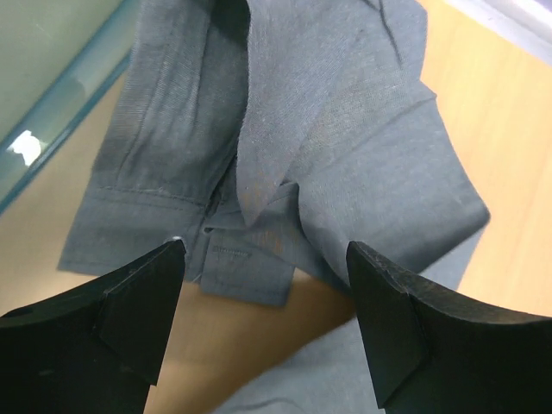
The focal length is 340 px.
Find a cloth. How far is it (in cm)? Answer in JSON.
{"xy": [330, 124], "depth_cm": 18.0}
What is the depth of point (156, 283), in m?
0.117
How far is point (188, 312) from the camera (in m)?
0.175
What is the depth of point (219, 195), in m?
0.172
